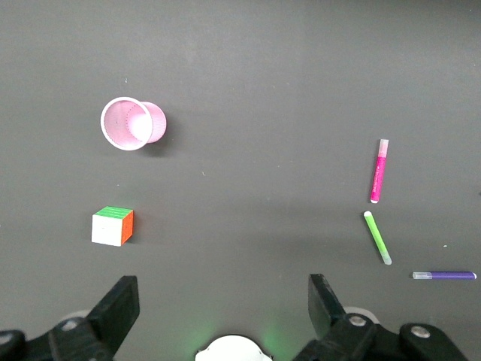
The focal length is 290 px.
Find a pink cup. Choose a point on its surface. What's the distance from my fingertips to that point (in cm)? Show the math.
Where the fingertips would meet: at (224, 293), depth ≈ 16.4 cm
Pink cup: at (132, 123), depth ≈ 58.4 cm
Ahead = object depth - fingertip depth = 58.4 - 16.4 = 42.0 cm
Right of the fingertips ≈ -21.1 cm
Down from the fingertips ≈ -18.3 cm
Total distance = √(ahead² + right² + down²) = √(42.0² + (-21.1)² + (-18.3)²) = 50.4 cm
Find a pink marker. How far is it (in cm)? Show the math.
Location: (383, 146)
Edge pixels: (374, 203), (384, 139)
Span in the image = √((384 - 374)² + (203 - 139)²) = 65 px
Physical span ≈ 13.0 cm
Depth = focal length · physical span / span in the image = 290 · 13.0 / 65 = 58.0 cm
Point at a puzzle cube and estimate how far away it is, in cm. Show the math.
Location: (113, 223)
Edge pixels: (93, 225), (132, 227)
Span in the image = √((132 - 93)² + (227 - 225)²) = 39 px
Physical span ≈ 7.7 cm
Depth = focal length · physical span / span in the image = 290 · 7.7 / 39 = 57.3 cm
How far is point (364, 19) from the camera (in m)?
0.538
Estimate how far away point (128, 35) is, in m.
0.559
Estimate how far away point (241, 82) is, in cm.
57.0
